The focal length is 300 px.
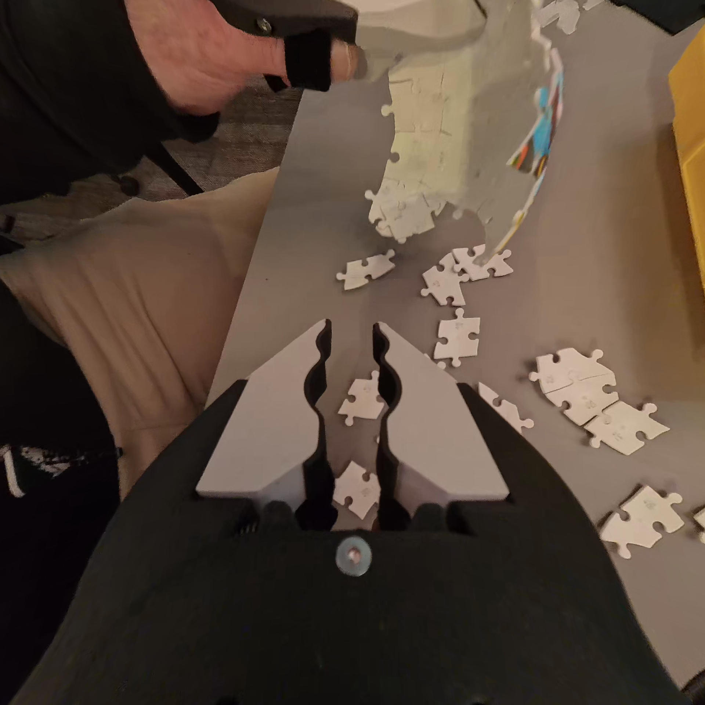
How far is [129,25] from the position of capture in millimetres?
166

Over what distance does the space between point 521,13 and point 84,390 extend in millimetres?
355

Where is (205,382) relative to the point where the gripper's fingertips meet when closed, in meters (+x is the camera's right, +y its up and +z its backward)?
(-0.158, -0.047, -0.164)

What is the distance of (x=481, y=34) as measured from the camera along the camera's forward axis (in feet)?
0.422

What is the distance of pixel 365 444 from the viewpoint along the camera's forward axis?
202 millimetres

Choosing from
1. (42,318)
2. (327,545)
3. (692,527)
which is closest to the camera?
(327,545)

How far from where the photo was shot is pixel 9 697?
15.5cm

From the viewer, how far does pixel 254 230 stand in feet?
0.998

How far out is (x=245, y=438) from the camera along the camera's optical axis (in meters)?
0.075

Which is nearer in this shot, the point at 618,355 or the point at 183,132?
the point at 618,355

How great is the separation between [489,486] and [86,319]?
35.4cm

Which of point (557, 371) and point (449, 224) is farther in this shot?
point (449, 224)

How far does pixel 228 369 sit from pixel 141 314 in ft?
0.429

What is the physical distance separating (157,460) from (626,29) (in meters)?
0.420

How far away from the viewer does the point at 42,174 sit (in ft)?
0.750

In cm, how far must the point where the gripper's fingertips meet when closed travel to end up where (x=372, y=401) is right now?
7.4

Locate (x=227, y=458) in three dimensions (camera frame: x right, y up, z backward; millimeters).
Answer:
(-29, -25, -70)

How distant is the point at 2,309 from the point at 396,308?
0.984 ft

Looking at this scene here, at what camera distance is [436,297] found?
0.690 feet

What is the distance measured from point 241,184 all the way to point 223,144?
3.880 feet

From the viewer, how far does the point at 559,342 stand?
191 millimetres

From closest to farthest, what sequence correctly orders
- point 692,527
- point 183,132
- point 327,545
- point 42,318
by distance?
1. point 327,545
2. point 692,527
3. point 183,132
4. point 42,318

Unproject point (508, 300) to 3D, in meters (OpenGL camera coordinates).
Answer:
(0.107, 0.036, -0.203)

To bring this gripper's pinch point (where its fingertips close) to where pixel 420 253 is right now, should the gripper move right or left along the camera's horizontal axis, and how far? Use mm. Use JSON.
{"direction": "right", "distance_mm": 50}

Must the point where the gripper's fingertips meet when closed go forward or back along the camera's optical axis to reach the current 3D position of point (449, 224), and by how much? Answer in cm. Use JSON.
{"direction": "forward", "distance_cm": 6.9}

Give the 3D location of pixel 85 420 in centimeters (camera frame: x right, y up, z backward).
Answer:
(-21.1, -5.4, -23.4)
